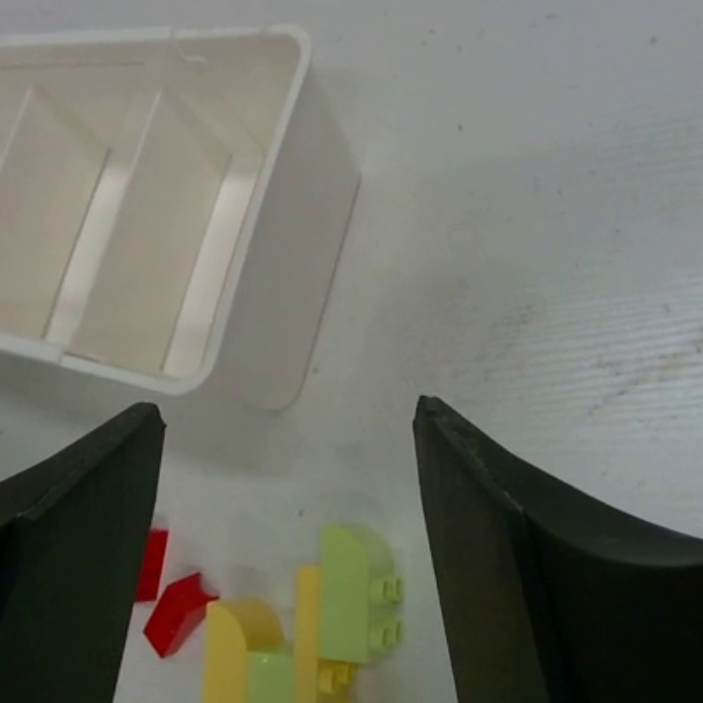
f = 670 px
### Compared to 0.009 meters, is the red lego @ (177,615) wider?
yes

### What is the depth value of the red lego @ (177,615)?
0.283 meters

### Can you estimate how long the red lego @ (177,615) is?
0.033 meters

